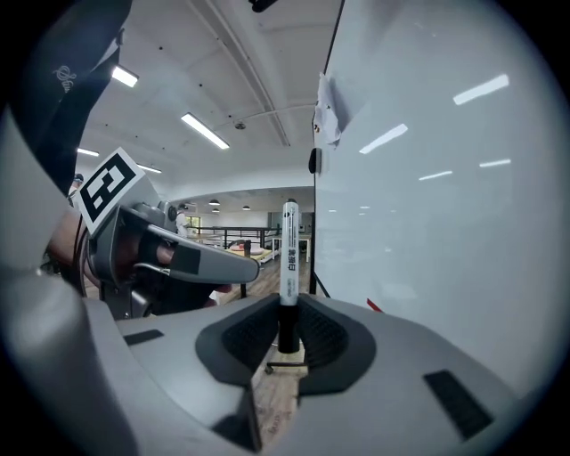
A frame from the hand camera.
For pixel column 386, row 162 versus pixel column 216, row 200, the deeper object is pixel column 216, row 200.
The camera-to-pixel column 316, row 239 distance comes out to 69 cm.
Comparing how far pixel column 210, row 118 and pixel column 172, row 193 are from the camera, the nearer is pixel column 210, row 118.
